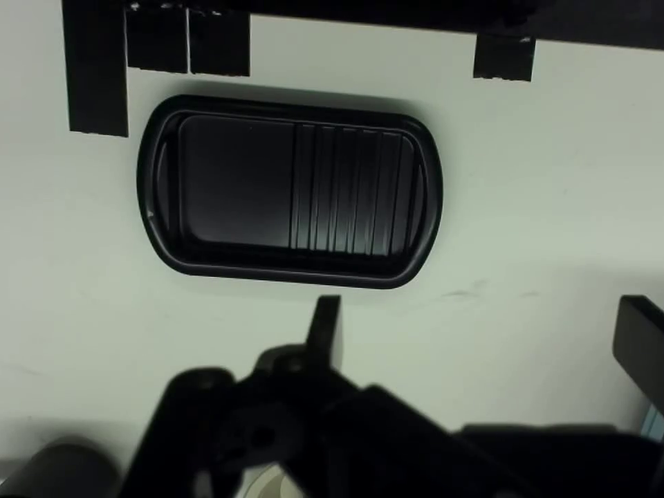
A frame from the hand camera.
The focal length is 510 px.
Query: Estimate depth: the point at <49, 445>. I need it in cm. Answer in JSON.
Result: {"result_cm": 56.5}
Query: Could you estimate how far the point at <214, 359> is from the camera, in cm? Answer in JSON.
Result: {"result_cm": 52.2}
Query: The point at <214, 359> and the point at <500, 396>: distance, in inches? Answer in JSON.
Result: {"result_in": 11.6}
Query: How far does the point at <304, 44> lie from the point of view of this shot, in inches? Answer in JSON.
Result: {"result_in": 16.9}
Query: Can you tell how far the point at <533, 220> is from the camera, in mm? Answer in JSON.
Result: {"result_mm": 459}
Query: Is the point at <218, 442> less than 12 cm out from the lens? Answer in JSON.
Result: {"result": true}
